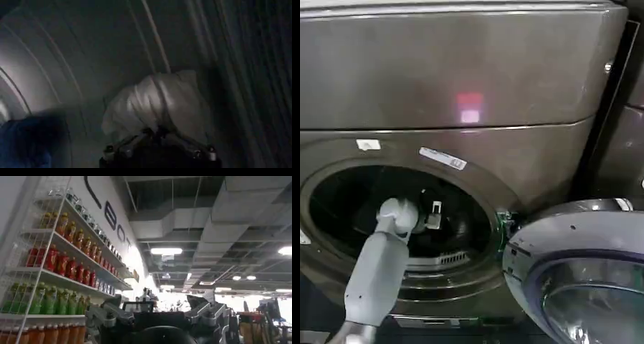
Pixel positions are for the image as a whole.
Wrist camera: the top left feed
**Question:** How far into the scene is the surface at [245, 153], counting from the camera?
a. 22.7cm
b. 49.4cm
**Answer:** a. 22.7cm

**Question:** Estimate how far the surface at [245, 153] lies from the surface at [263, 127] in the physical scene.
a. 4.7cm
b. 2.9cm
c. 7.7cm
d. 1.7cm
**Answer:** a. 4.7cm

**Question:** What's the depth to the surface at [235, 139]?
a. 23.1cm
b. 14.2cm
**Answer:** a. 23.1cm

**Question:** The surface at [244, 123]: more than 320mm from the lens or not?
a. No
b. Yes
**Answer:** a. No

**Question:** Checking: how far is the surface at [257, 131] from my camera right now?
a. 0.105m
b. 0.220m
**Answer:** b. 0.220m

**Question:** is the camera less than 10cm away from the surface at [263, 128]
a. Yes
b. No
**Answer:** b. No

